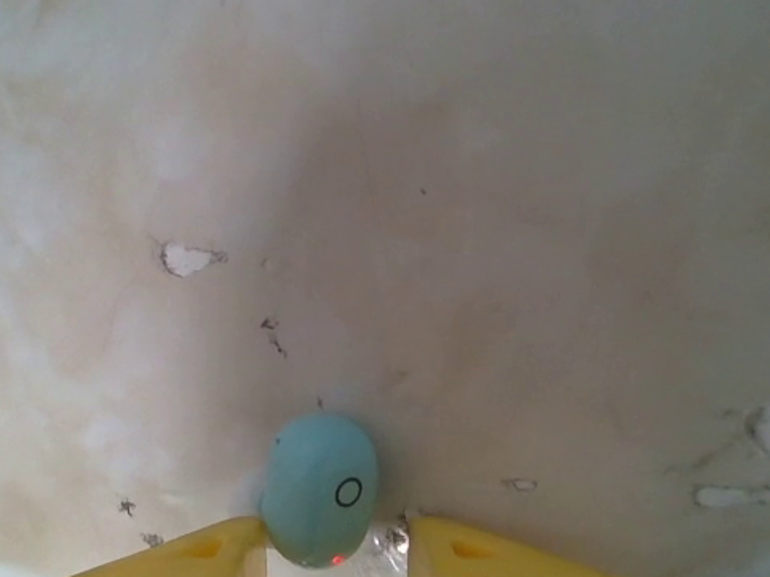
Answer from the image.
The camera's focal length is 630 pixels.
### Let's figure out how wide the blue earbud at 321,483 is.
It's about 1.7 cm across.

